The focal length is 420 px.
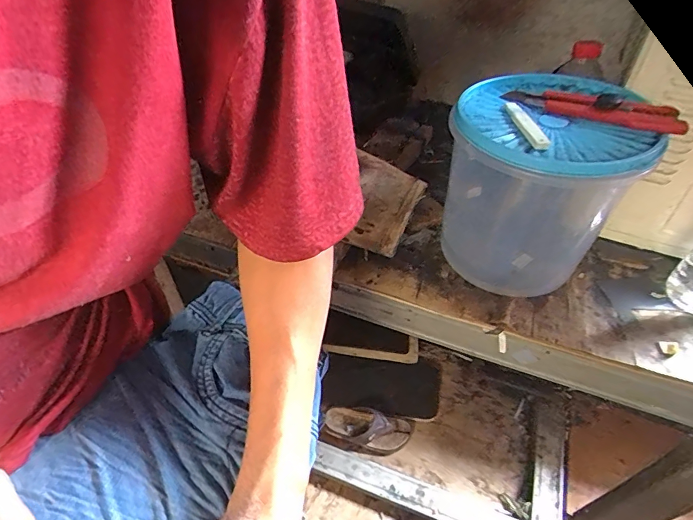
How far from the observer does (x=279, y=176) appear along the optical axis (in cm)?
27.9

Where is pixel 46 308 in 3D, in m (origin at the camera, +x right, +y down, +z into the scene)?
(-0.184, 0.030, 0.257)

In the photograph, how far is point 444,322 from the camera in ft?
1.695

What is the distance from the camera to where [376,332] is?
1.342 m

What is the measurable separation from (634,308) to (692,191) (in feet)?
0.533

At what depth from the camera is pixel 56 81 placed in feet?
0.598

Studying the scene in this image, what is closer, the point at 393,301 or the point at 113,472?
the point at 113,472

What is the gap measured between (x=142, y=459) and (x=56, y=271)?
17.0cm

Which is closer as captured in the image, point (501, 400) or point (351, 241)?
point (351, 241)

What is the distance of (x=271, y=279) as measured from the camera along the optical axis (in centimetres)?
32.7

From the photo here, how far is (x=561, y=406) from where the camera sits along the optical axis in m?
1.245

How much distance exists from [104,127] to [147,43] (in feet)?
0.162

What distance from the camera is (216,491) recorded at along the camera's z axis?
1.040ft

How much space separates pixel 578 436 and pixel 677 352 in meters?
0.914

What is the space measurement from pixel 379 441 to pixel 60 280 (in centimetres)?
106.1

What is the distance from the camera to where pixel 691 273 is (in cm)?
50.3

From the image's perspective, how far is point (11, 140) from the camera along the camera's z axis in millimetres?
180

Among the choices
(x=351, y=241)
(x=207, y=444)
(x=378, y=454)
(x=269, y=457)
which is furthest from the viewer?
(x=378, y=454)

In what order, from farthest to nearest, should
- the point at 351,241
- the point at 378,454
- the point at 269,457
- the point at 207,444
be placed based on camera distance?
the point at 378,454 > the point at 351,241 > the point at 207,444 > the point at 269,457

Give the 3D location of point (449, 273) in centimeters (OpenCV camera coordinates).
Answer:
(13.1, 1.7, 53.1)

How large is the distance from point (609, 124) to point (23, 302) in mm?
495

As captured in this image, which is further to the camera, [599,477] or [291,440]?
[599,477]

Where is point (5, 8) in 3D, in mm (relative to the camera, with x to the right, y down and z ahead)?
(-126, -92, 154)
